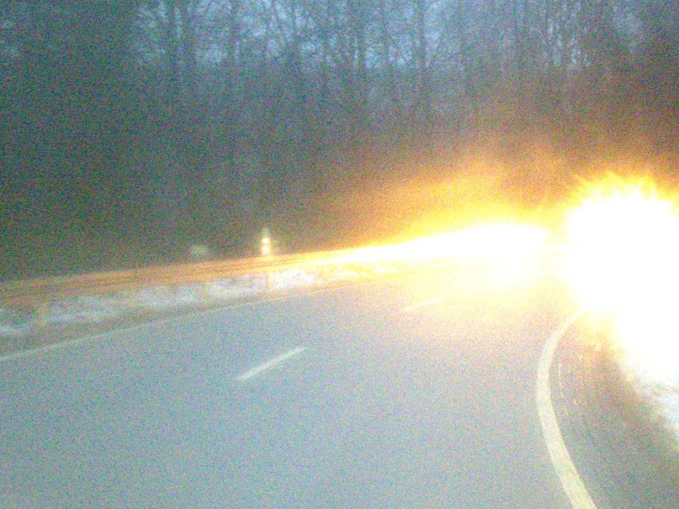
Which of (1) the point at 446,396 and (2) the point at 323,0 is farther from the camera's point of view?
(2) the point at 323,0

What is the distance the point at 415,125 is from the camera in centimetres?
6140

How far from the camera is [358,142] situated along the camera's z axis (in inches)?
2320

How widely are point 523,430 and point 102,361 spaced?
640cm

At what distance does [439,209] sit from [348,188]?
746cm

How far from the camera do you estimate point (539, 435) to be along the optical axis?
13.0m

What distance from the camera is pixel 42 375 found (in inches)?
667

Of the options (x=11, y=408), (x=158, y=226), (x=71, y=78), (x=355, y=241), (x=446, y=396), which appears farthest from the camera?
(x=355, y=241)

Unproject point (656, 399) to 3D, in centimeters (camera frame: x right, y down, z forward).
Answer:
(250, 114, 1401)

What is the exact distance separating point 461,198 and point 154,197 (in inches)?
888

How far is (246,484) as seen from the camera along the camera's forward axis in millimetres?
10425

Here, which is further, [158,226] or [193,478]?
[158,226]

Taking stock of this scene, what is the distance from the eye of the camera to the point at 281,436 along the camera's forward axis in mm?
12532

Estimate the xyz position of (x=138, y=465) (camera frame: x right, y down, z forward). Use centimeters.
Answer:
(-125, 131, 1118)

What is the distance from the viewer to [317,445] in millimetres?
12223

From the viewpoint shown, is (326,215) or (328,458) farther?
(326,215)

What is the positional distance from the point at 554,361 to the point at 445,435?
651 centimetres

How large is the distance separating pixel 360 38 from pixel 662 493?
51.0 metres

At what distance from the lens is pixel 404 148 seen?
187 feet

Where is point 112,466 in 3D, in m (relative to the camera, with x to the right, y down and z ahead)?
(-1.41, 1.31, 11.11)

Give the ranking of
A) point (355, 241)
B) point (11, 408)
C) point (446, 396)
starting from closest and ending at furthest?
point (11, 408), point (446, 396), point (355, 241)

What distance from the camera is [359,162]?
56745 mm

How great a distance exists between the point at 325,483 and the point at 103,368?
786 centimetres
